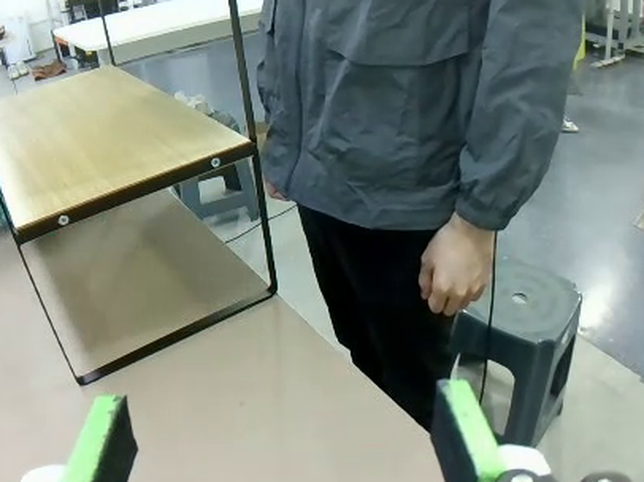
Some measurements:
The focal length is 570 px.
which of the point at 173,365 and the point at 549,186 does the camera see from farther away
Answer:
point at 549,186
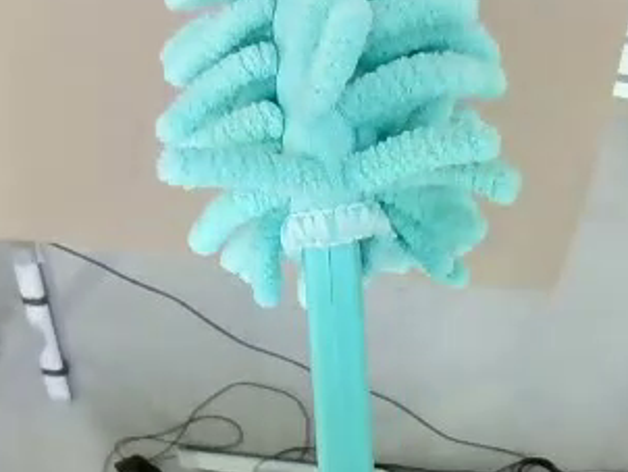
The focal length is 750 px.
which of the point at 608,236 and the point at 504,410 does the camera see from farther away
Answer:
point at 504,410
